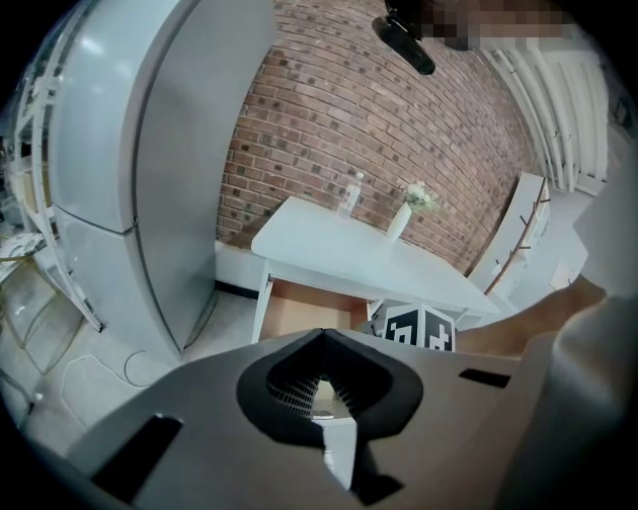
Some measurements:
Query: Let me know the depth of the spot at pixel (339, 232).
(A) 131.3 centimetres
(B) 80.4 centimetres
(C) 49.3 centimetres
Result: (C)
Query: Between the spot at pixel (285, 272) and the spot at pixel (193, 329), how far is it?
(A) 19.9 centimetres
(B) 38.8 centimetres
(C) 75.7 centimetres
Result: (C)
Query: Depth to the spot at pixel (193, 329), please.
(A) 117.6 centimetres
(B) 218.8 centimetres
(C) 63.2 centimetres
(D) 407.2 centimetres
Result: (C)
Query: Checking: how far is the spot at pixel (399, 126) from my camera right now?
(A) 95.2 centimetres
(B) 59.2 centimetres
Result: (B)
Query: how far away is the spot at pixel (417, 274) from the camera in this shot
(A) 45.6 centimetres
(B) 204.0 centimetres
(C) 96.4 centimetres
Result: (A)
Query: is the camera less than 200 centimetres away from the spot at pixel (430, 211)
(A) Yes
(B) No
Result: (A)
